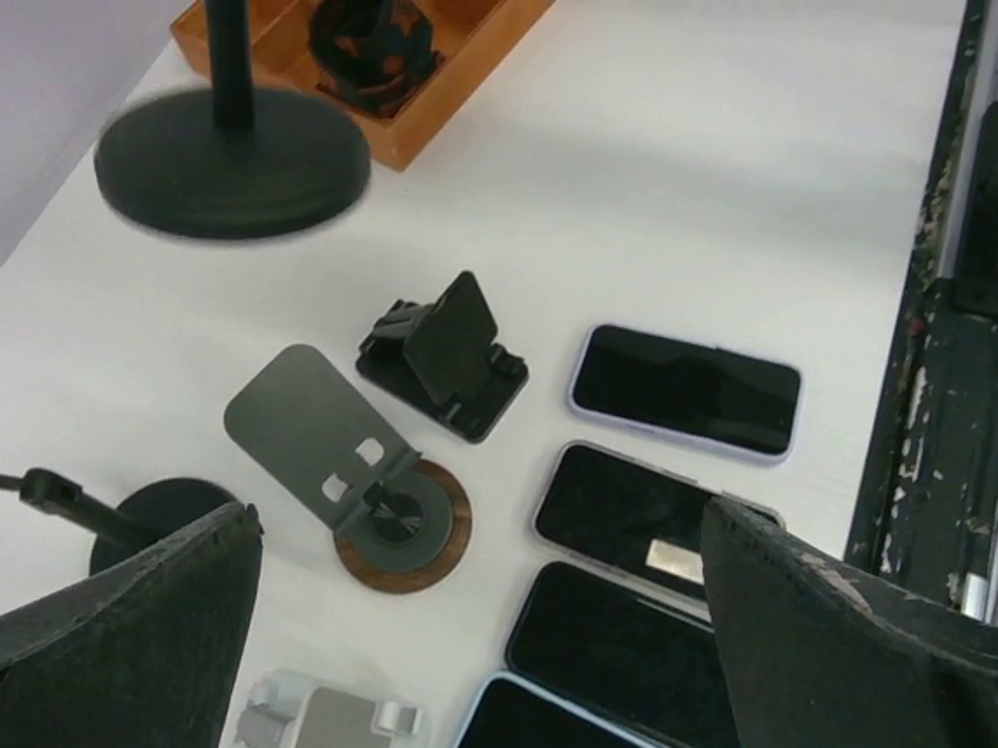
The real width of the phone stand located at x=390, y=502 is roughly 7 centimetres.
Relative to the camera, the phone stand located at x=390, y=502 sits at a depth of 50 centimetres.
